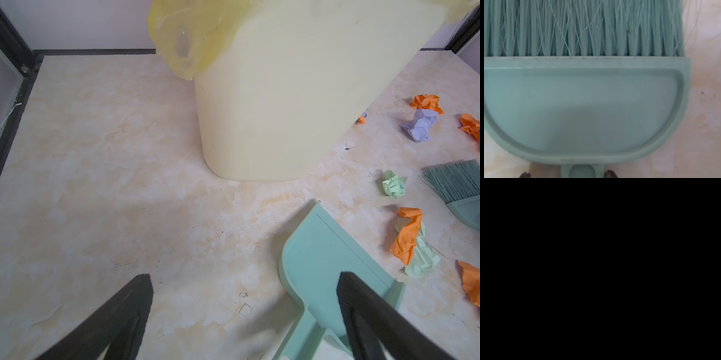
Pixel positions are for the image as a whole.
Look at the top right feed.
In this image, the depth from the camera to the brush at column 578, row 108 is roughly 10 cm.
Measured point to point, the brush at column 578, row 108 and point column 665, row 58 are 5 cm apart.
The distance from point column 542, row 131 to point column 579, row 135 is 2 cm.
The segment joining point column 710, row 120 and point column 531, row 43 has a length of 11 cm.
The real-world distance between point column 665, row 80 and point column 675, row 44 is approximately 2 cm.
